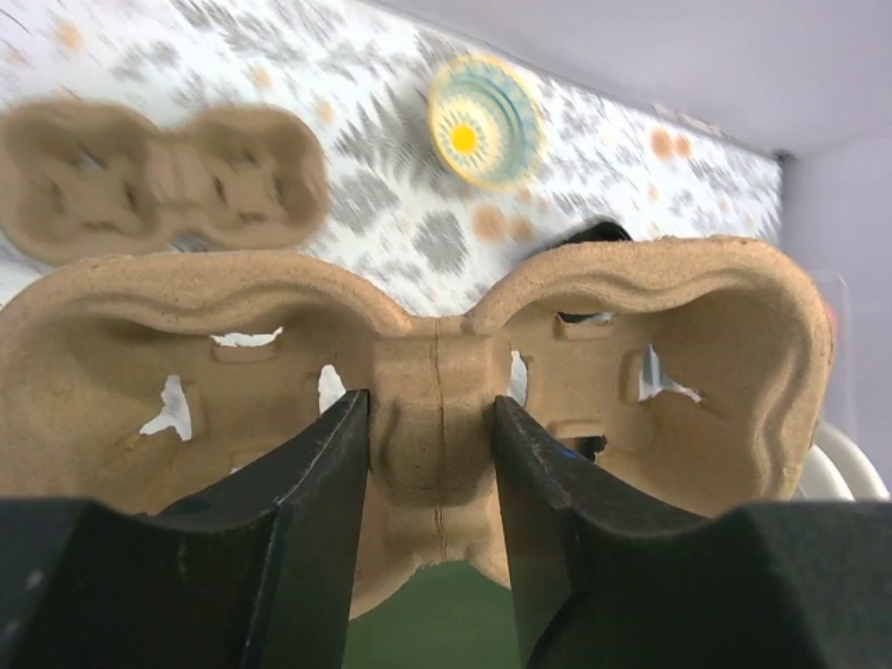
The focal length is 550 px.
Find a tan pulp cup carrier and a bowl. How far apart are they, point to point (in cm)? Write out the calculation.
Tan pulp cup carrier: pixel (94, 337), depth ≈ 13.7 cm
Bowl: pixel (488, 133), depth ≈ 55.3 cm
Gap in the image plane ≈ 25.2 cm
Depth gap = 55.3 - 13.7 = 41.6 cm
Distance = √(gap in the image plane² + depth gap²) = √(25.2² + 41.6²) = 48.6 cm
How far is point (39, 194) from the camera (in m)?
0.356
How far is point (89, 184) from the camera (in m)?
0.377
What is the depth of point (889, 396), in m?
0.702
